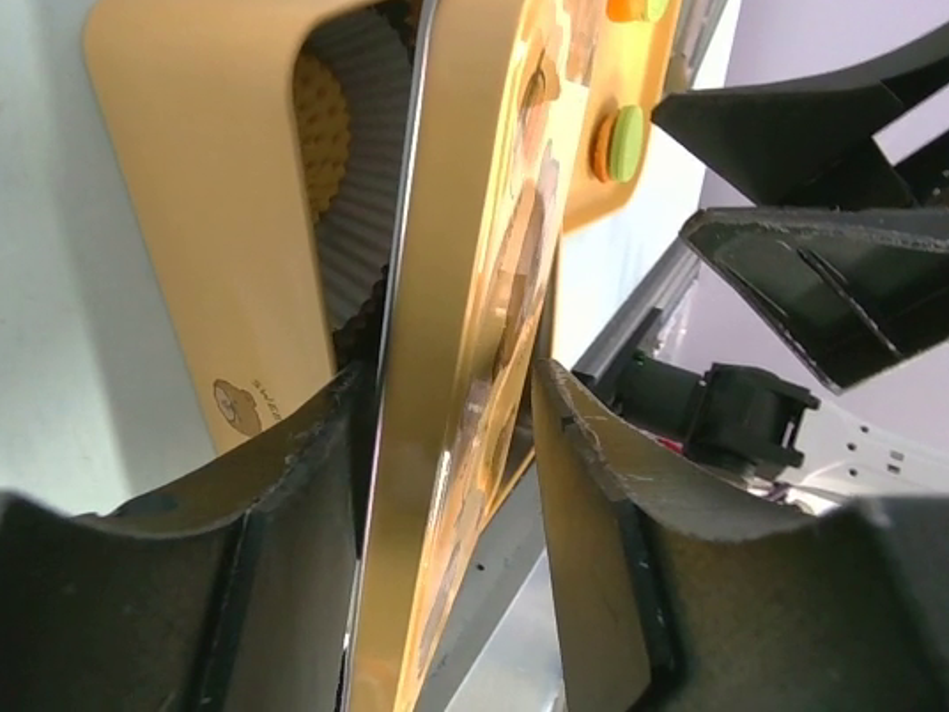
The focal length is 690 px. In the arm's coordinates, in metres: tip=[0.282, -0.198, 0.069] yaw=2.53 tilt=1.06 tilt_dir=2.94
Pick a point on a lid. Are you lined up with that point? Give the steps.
Lid: at (514, 4)
Going straight down, the gripper lands at: (447, 374)
Error right in the picture ≈ -0.006 m, ignoring height (the point only appears right of the landing spot because of the viewpoint)
Error up in the picture ≈ 0.076 m
Picture right, in the arm's axes = (cos(yaw), sin(yaw)) = (cos(2.53), sin(2.53)) = (-0.819, 0.574)
Picture up, in the arm's axes = (-sin(yaw), cos(yaw)) = (-0.574, -0.819)
Move = error right × picture right + error up × picture up = -0.006 × (-0.819, 0.574) + 0.076 × (-0.574, -0.819) = (-0.039, -0.066) m
Target = tip + move = (0.282, -0.198) + (-0.039, -0.066) = (0.243, -0.264) m
Distance to move = √((-0.039)² + (-0.066)²) = 0.077 m
Lined up (within 0.02 m)? 0.077 ≥ 0.02, so no
